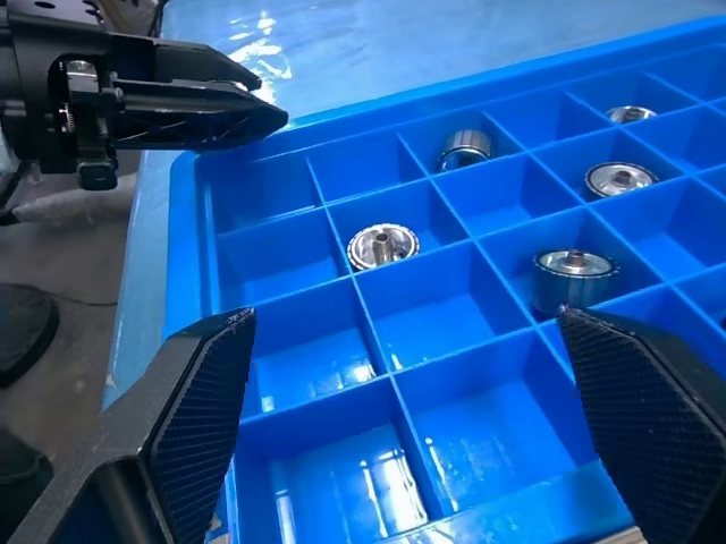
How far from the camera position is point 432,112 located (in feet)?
0.797

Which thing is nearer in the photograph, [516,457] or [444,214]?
[516,457]

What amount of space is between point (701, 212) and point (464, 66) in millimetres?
274

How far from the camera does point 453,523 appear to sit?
0.106m

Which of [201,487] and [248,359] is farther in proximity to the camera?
[248,359]

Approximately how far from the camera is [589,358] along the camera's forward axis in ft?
0.300

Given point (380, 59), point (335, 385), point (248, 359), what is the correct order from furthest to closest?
point (380, 59), point (335, 385), point (248, 359)

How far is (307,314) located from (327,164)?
92 millimetres

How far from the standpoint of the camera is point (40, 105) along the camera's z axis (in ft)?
0.531

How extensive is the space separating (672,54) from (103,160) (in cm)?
29.6

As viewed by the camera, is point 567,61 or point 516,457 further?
point 567,61

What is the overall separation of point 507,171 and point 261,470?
0.597 ft

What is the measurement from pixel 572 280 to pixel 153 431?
16.9 cm

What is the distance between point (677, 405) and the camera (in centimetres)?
6.5

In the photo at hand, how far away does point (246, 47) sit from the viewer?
50.7 cm

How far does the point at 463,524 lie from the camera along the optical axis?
0.105m

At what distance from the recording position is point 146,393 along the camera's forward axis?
0.066 m

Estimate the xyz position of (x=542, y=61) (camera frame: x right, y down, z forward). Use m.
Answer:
(0.100, -0.115, 0.242)

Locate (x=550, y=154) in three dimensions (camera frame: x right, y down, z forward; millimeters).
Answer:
(98, -61, 229)

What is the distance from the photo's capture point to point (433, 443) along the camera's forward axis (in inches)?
6.86

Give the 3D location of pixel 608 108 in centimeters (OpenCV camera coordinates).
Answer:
(14.7, -9.7, 26.2)

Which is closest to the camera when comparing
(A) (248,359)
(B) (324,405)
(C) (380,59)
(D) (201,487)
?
(D) (201,487)

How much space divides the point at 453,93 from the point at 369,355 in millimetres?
145
